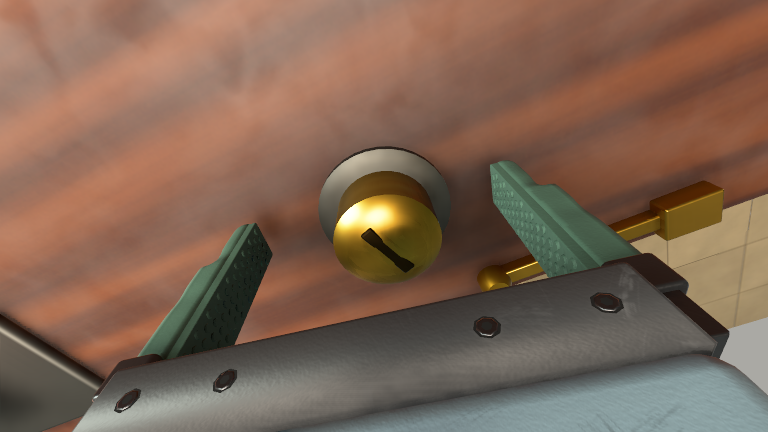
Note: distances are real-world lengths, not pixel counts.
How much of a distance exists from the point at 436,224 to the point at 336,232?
0.043m

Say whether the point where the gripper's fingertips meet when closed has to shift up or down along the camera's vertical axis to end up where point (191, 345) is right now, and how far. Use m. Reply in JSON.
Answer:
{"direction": "down", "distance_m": 0.040}

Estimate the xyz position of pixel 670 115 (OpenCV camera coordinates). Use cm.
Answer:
(13.4, -4.7, 15.0)

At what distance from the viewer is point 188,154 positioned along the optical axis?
5.88 inches

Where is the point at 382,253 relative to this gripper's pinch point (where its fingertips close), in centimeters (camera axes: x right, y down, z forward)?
(0.4, 1.8, -1.7)

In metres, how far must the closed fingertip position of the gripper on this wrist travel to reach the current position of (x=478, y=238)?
0.066

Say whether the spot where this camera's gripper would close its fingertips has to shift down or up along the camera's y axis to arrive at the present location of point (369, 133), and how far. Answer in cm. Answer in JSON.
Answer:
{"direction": "up", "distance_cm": 3.6}

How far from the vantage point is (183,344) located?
0.093 metres

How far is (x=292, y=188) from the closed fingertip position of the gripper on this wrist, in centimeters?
4.4

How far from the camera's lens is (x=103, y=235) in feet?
0.555

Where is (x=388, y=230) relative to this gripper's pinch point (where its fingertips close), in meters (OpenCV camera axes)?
(0.006, 0.008, -0.022)

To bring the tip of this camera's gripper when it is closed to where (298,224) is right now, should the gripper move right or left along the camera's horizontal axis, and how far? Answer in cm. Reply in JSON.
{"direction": "left", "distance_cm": 4.1}

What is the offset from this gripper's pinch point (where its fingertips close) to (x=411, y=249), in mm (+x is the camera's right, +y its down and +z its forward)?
(16, 16, -17)

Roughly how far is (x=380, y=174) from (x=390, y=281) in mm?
49

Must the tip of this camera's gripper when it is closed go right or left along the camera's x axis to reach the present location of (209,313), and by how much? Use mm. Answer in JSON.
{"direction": "left", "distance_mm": 53}

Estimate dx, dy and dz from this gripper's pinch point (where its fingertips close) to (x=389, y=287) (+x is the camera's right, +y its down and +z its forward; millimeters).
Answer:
(8, 46, 44)

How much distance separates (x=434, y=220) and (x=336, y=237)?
1.67 inches

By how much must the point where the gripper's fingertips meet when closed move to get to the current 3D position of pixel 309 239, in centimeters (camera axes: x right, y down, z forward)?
(-3.6, 1.5, 2.3)

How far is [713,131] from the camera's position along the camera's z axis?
155mm

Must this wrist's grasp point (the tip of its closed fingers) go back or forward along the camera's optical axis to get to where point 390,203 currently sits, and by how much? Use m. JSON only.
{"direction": "back", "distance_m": 0.024}
